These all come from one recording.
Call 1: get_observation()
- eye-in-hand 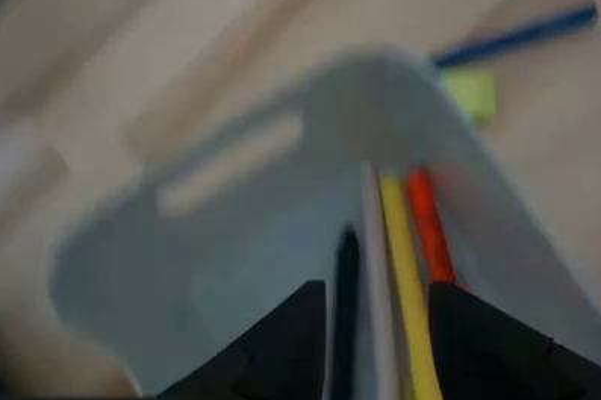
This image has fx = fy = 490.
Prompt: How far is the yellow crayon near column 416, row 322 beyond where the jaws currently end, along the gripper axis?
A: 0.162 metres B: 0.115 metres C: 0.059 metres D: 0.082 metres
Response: C: 0.059 metres

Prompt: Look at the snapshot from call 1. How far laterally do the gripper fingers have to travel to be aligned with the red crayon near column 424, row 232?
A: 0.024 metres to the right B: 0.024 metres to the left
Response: A: 0.024 metres to the right

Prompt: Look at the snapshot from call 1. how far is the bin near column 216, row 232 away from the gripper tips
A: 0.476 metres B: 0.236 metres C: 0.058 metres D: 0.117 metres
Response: D: 0.117 metres

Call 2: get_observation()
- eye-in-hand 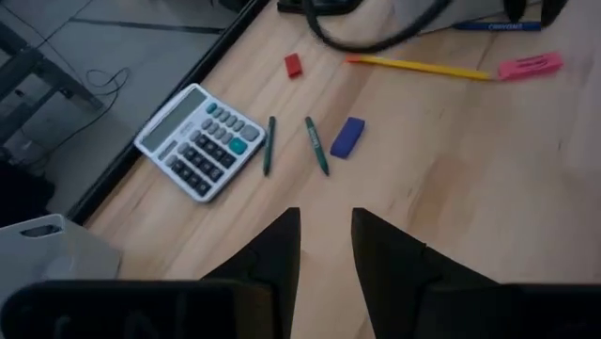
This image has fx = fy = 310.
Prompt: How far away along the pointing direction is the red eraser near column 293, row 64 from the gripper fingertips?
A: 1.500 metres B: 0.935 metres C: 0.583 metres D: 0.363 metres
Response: D: 0.363 metres

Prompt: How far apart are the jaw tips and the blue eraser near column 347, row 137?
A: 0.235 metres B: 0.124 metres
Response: A: 0.235 metres

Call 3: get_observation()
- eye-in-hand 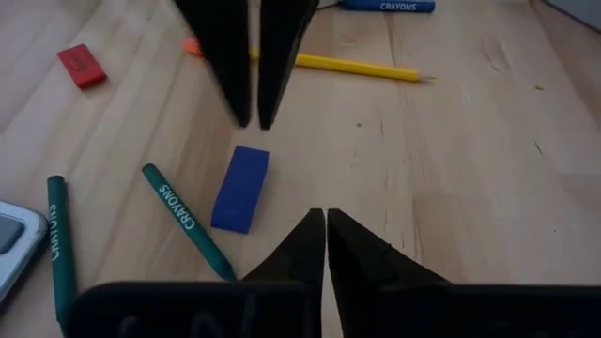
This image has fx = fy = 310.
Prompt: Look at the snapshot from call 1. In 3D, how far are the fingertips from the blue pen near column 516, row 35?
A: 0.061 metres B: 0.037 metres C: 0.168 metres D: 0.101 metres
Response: C: 0.168 metres

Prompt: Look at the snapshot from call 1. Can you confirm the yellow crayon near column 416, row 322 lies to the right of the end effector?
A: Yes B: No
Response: A: Yes

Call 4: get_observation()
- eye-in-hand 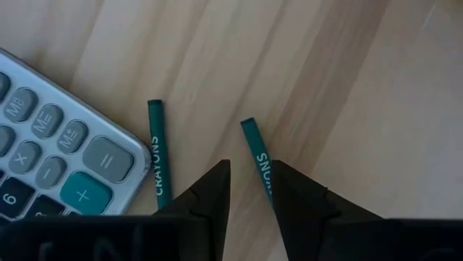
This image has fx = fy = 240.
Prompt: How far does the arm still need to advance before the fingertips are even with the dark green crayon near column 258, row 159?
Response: 0.013 metres

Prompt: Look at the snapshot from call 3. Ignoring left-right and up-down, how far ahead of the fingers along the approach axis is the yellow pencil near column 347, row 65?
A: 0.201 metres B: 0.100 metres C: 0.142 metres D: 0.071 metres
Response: C: 0.142 metres

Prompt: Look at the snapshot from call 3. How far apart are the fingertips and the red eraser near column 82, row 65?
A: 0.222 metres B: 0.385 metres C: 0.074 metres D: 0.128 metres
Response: A: 0.222 metres

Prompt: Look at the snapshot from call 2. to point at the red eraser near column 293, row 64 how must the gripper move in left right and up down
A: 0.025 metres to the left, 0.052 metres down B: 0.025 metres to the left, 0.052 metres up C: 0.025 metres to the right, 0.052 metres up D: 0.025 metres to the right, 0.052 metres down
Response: B: 0.025 metres to the left, 0.052 metres up

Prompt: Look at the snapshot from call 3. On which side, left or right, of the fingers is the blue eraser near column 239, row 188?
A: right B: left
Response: B: left

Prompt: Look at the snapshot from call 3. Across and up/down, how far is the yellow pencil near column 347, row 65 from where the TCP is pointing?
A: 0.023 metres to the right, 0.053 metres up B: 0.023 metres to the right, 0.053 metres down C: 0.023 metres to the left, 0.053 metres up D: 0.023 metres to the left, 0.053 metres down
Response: A: 0.023 metres to the right, 0.053 metres up

